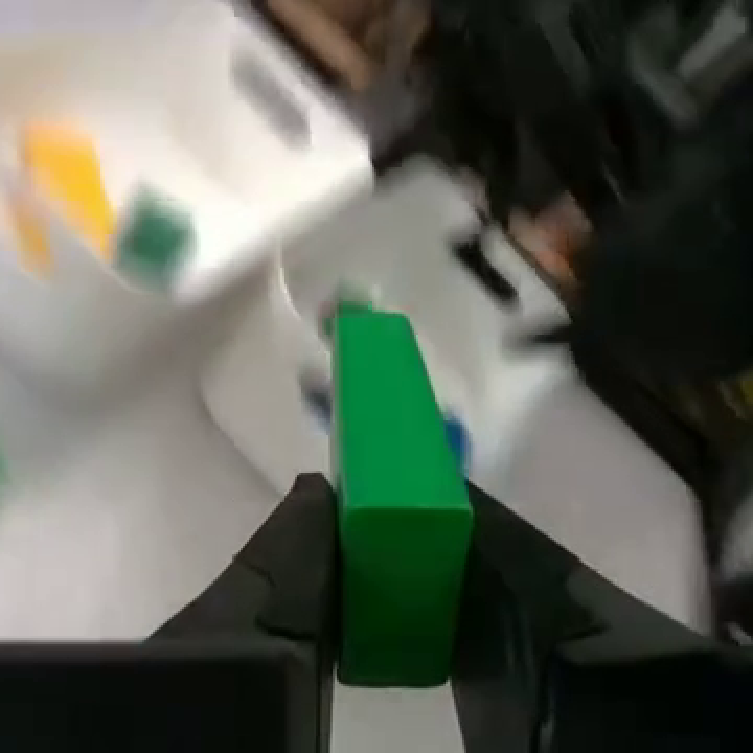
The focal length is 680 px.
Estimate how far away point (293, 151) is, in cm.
36.9
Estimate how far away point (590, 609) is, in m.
0.062
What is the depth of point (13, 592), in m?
0.218
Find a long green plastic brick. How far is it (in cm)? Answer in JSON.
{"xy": [406, 513], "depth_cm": 7.8}
